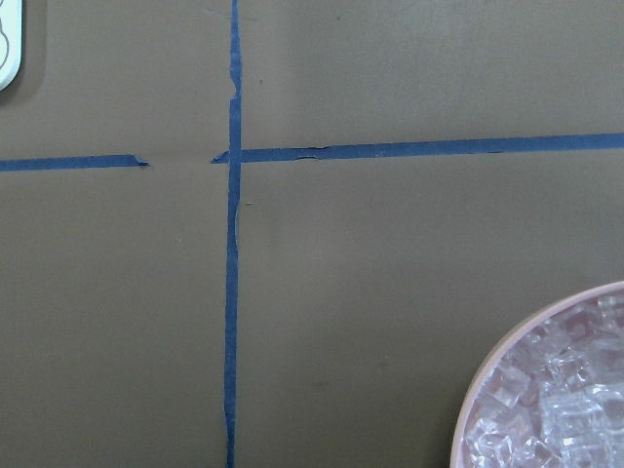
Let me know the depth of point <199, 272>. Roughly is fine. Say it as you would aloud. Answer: Thirty-five centimetres
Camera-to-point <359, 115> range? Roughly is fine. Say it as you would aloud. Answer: Thirty-three centimetres
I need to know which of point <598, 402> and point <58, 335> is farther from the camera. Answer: Point <58, 335>
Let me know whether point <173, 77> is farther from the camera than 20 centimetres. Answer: Yes
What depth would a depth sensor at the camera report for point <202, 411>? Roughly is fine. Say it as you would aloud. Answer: Thirty-five centimetres
